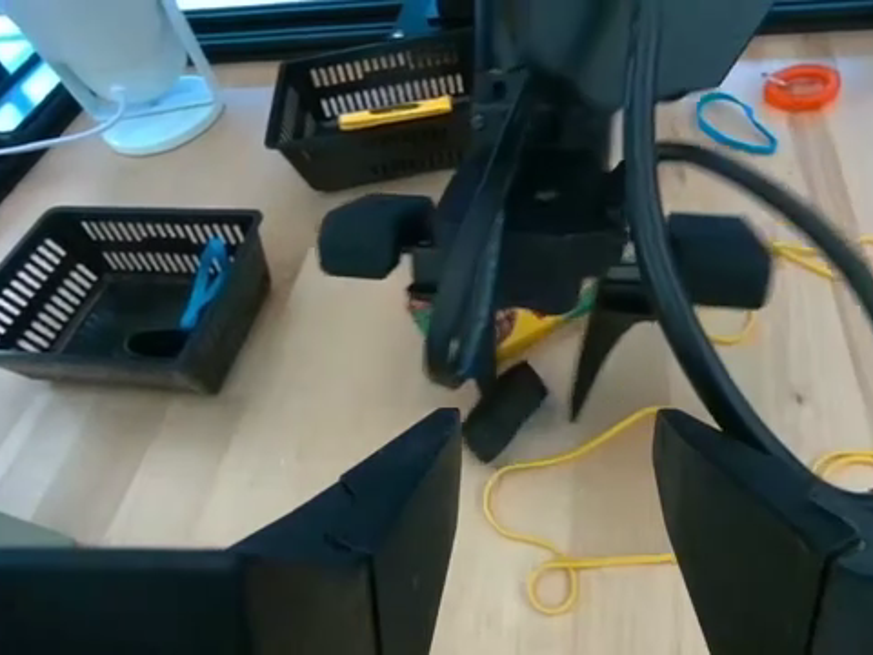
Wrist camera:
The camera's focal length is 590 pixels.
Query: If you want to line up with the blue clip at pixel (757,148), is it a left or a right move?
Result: For the blue clip at pixel (757,148), it's right.
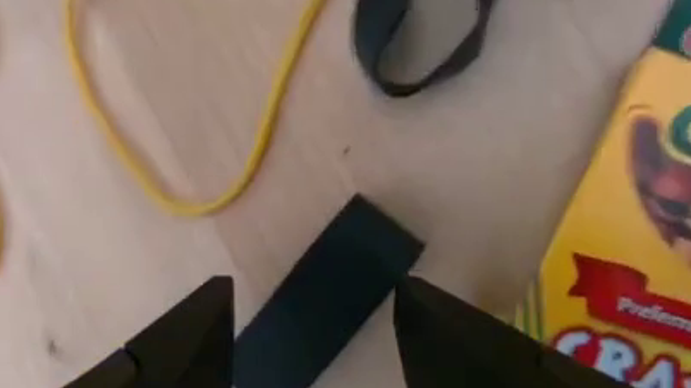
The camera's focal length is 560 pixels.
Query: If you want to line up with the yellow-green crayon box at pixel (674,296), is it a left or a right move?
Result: For the yellow-green crayon box at pixel (674,296), it's right.
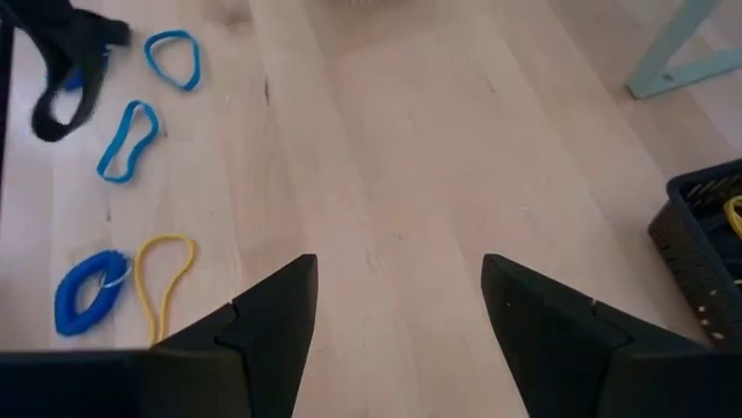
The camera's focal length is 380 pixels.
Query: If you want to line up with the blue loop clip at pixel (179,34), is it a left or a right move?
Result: For the blue loop clip at pixel (179,34), it's left.
